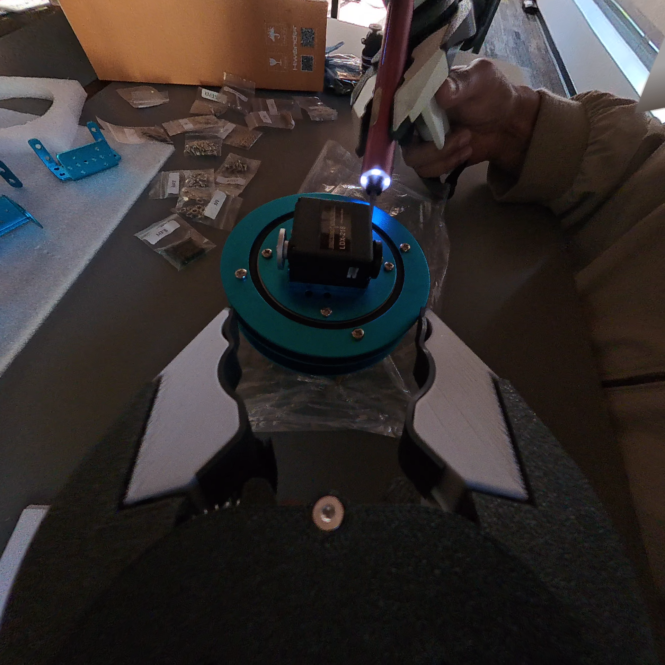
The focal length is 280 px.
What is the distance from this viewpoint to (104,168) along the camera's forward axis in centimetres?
27.1

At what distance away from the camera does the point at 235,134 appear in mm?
331

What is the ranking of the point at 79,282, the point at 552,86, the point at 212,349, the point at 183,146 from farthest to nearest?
the point at 552,86, the point at 183,146, the point at 79,282, the point at 212,349

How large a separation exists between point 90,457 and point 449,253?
30.0 centimetres

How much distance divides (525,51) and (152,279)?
436.2 centimetres

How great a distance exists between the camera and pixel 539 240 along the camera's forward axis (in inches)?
12.20

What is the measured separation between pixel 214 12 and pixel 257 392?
42.7 cm

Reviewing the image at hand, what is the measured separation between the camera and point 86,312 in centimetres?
20.8

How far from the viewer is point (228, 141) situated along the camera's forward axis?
0.324 m

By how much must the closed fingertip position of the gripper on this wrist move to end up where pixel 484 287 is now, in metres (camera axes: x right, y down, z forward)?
(0.146, -0.029, 0.116)

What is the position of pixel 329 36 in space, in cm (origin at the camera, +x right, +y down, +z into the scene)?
(-0.6, -52.6, 49.6)

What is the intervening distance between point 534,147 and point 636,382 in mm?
234

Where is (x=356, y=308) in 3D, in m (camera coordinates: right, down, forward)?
(0.012, -0.012, 0.145)

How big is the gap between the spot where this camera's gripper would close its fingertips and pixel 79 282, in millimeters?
212

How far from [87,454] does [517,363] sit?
313 millimetres

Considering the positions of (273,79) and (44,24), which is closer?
(273,79)

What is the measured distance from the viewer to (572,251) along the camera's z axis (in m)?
0.321

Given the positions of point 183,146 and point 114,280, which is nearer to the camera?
point 114,280

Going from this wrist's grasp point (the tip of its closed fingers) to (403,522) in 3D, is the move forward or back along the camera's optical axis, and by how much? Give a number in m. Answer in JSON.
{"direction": "back", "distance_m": 0.102}

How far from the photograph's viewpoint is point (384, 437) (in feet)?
0.632

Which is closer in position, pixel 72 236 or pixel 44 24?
pixel 72 236

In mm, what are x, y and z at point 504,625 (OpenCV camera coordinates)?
(24, 41, 40)

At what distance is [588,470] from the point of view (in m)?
0.199

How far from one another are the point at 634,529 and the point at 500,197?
318 millimetres

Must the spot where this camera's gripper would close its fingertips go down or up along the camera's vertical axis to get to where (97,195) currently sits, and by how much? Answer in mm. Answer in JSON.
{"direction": "up", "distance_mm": 112}

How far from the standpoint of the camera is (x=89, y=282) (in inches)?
8.69

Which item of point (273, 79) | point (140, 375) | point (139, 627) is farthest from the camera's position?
point (273, 79)
